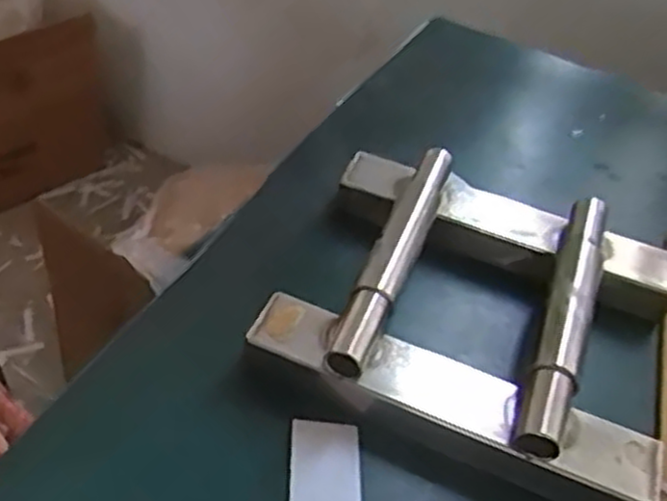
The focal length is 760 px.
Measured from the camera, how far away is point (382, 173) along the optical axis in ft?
1.608

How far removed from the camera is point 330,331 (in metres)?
0.390

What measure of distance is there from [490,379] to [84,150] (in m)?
1.266

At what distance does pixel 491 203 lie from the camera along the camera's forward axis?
1.610 feet

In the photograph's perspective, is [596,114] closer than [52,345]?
Yes

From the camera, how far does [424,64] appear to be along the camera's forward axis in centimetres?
65.1

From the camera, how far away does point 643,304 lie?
1.513 ft

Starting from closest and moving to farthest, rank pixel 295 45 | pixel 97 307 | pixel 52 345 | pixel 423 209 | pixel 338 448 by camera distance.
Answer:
pixel 338 448 < pixel 423 209 < pixel 97 307 < pixel 52 345 < pixel 295 45

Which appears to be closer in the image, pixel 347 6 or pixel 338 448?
pixel 338 448

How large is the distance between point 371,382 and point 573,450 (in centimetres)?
9.5

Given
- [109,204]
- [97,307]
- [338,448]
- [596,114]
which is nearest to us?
[338,448]

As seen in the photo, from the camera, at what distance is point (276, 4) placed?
5.332 ft

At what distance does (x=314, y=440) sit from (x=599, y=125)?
14.27 inches

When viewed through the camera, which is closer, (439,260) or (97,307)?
(439,260)

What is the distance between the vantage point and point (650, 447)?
374 mm

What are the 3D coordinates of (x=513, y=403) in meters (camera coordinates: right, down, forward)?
(0.085, 0.073, 0.378)

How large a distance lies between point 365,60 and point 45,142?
0.655 meters

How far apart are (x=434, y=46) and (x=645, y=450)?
1.328ft

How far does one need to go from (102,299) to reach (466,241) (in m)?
0.630

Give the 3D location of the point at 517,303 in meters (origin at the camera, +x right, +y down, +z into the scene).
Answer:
(0.107, 0.031, 0.470)

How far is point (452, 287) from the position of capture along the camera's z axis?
0.476 meters

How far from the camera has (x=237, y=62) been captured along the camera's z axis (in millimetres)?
1747

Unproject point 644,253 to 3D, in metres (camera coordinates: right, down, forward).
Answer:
(0.179, 0.002, 0.474)
